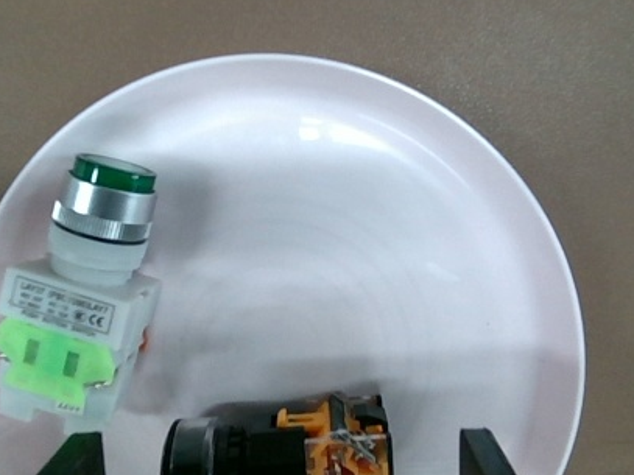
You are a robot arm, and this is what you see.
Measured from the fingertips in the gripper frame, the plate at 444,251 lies 4.9 centimeters to the right, 4.8 centimeters up and 2.8 centimeters forward.
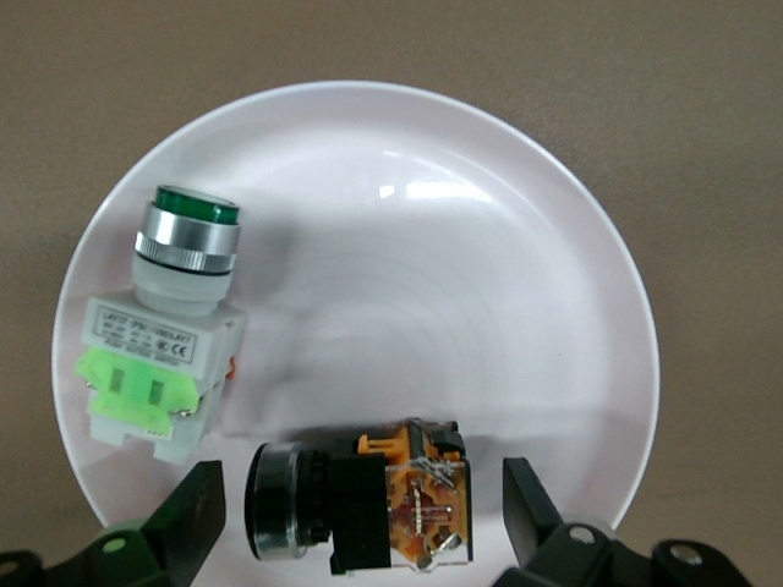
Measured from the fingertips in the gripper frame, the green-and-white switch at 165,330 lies 5.3 centimeters to the left, 5.3 centimeters up and 2.6 centimeters back.
